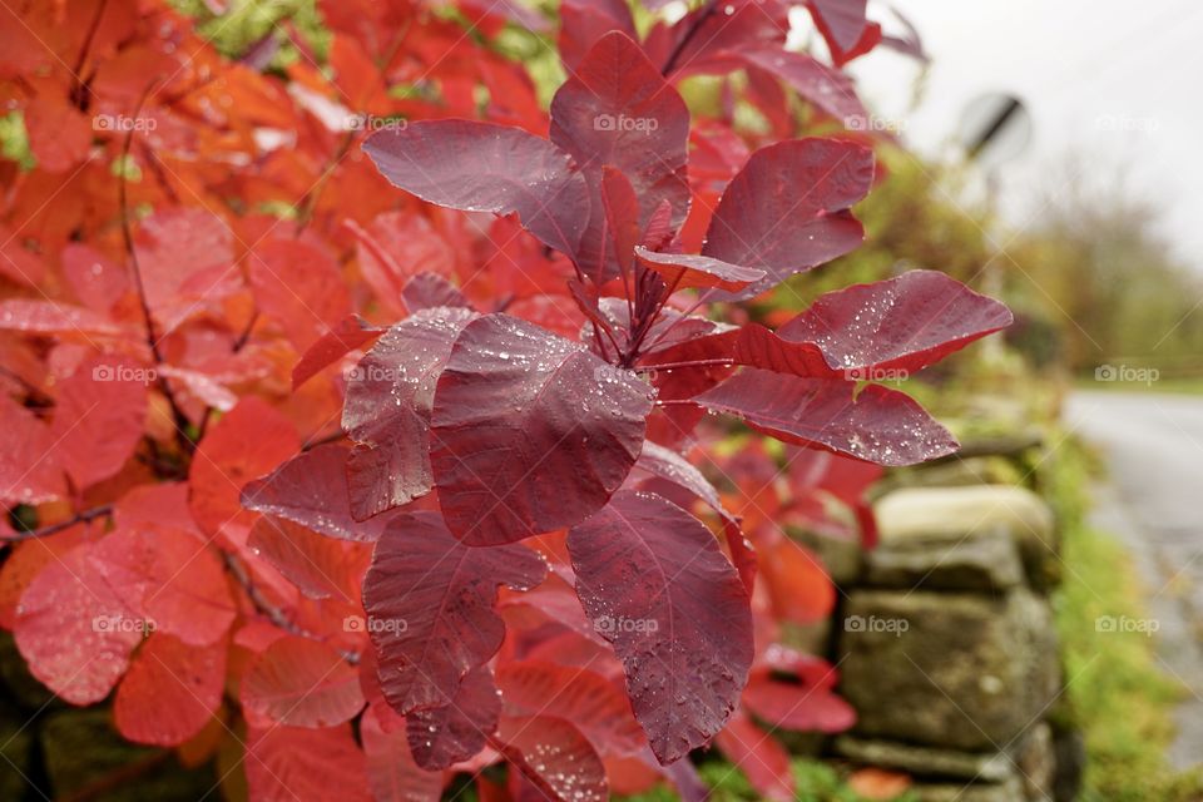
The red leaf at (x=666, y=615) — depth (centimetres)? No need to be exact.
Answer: The z-distance from the camera to the red leaf at (x=666, y=615) is 35 centimetres.
